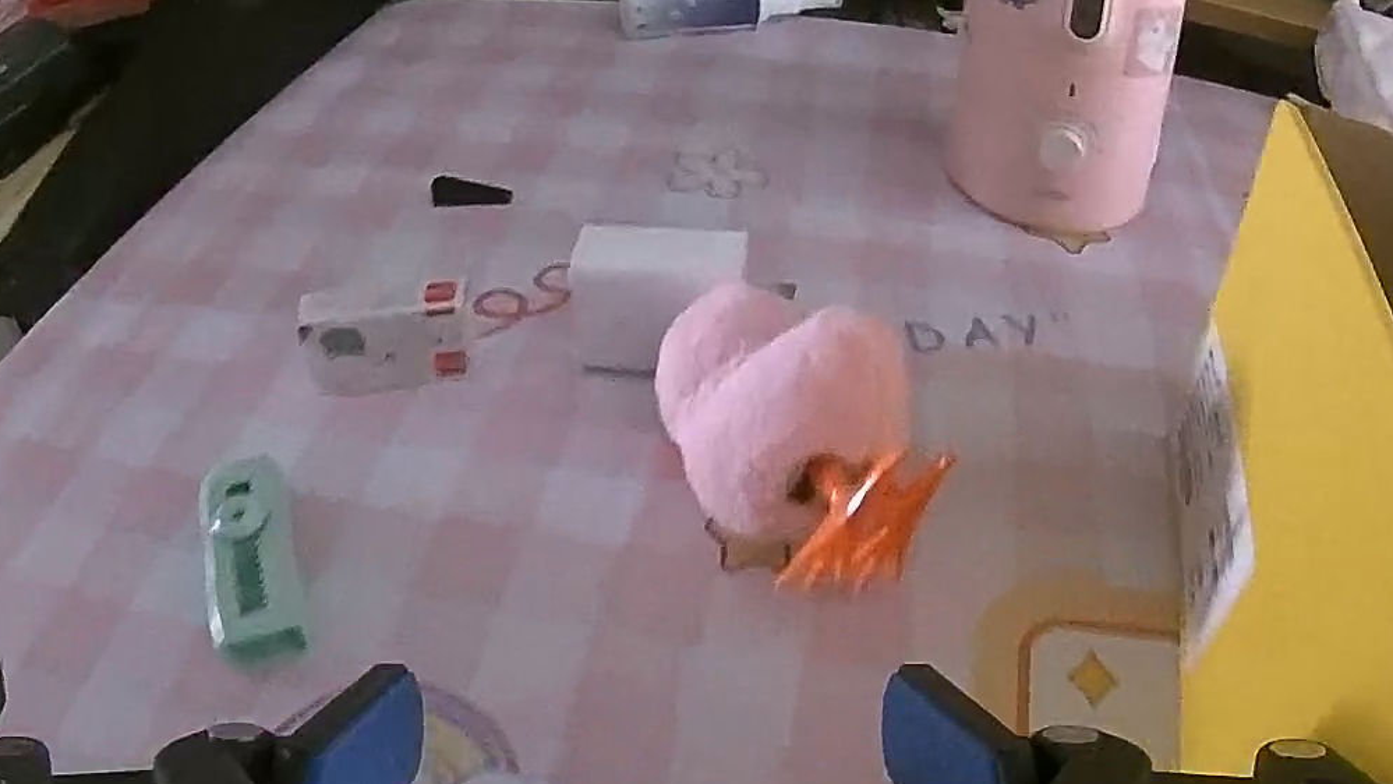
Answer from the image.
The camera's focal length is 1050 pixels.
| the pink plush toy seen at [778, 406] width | 6.0 cm |
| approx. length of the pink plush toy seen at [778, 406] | 8.4 cm |
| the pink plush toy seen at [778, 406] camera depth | 24.5 cm |
